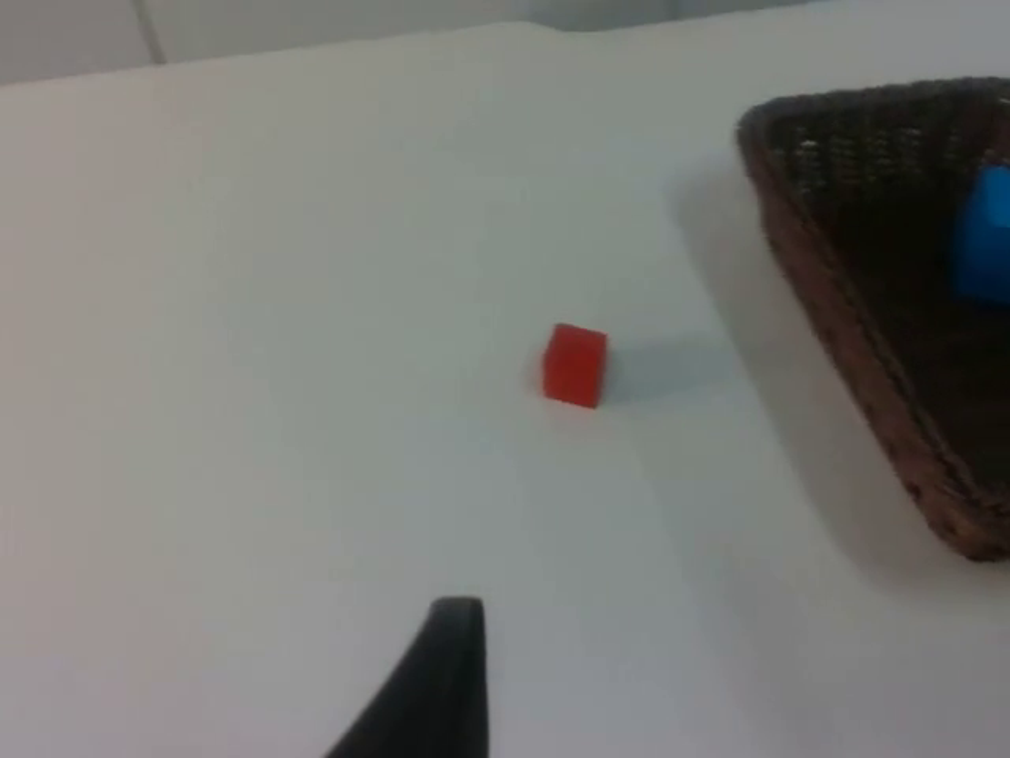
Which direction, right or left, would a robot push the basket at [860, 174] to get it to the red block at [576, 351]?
Left.
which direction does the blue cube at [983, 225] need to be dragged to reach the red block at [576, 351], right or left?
Left.
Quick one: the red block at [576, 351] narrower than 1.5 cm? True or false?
False.
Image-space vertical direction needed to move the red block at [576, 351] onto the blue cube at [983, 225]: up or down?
Up.
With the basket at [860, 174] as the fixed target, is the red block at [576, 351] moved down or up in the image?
Up.
